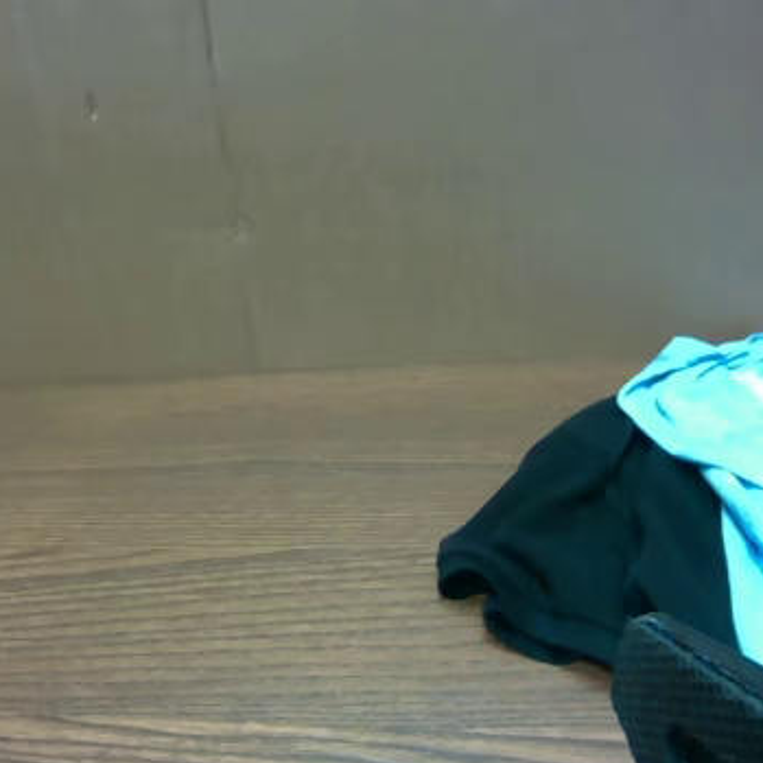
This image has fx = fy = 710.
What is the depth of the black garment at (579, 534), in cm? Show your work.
Physical size ≈ 14.7 cm
Opposite edges: (440, 552), (719, 517)
Size in the image = sqrt((719 - 440)^2 + (552 - 517)^2) = 281 px
Depth = focal length * physical size / size in the image = 710 * 14.7 / 281 = 37.1 cm
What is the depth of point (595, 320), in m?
0.592
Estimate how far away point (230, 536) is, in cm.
43.1
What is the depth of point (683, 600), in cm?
31.1
